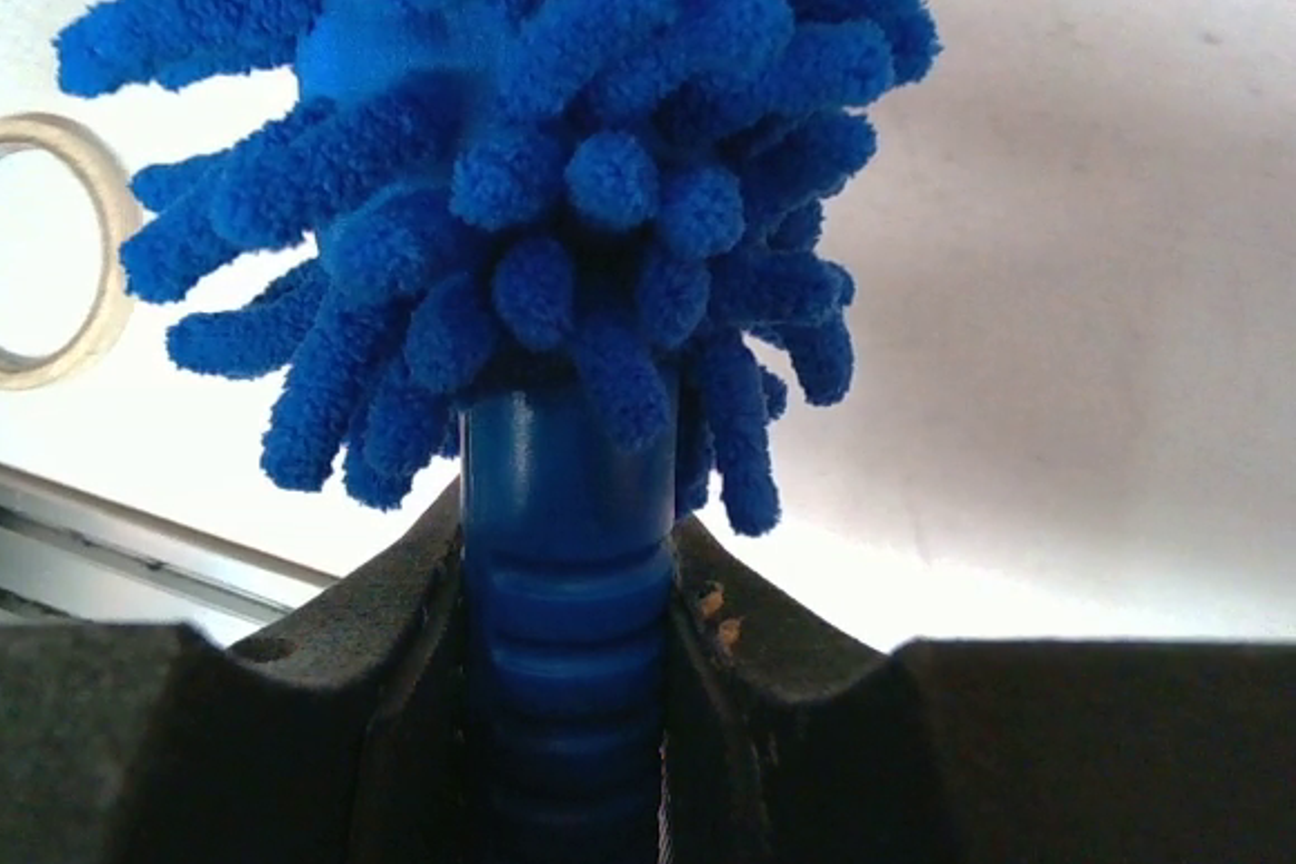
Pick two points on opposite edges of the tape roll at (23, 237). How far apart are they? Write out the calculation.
True span ≈ 9.6 cm
Opposite edges: (4, 389), (39, 115)
Span in the image = √((39 − 4)² + (389 − 115)²) = 276 px
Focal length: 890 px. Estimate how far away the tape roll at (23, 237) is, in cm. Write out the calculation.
Depth = focal length × true span / span in the image = 890 × 9.6 / 276 = 31.0 cm
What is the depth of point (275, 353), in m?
0.09
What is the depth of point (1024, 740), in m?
0.03
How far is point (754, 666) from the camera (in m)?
0.07
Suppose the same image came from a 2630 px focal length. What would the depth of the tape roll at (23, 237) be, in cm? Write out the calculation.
Depth = focal length × true span / span in the image = 2630 × 9.6 / 276 = 91.5 cm
